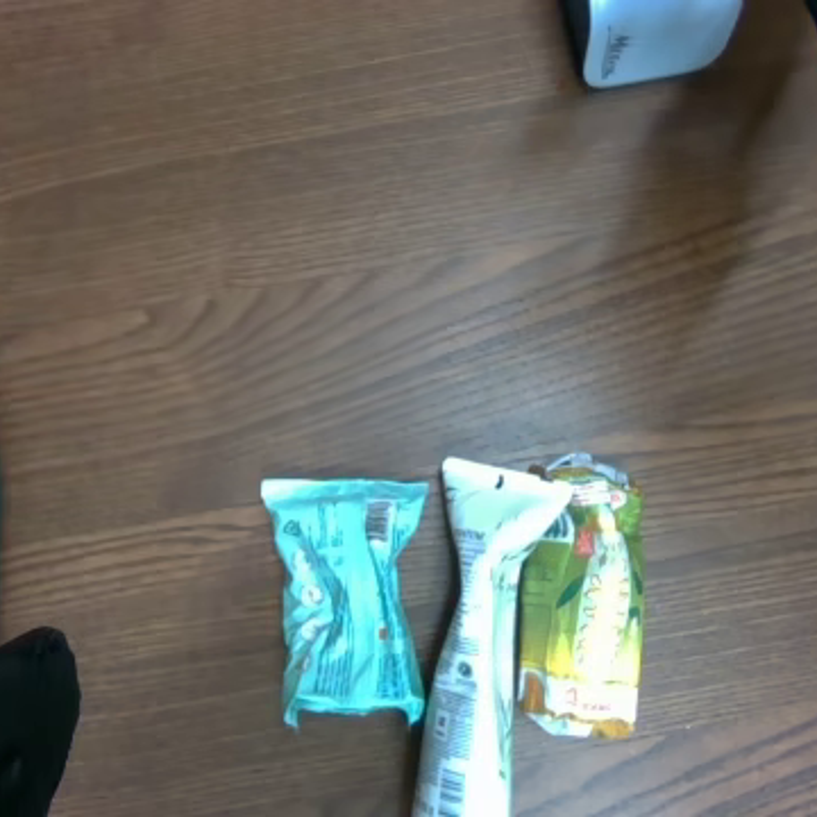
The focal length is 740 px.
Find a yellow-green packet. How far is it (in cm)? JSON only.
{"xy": [579, 643], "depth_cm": 36.0}
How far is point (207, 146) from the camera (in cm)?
44.7
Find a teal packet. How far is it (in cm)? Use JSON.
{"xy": [343, 520], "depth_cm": 37.9}
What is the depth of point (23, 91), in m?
0.451
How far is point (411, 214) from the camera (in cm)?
44.1
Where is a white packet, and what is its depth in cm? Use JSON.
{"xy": [504, 502], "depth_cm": 36.5}
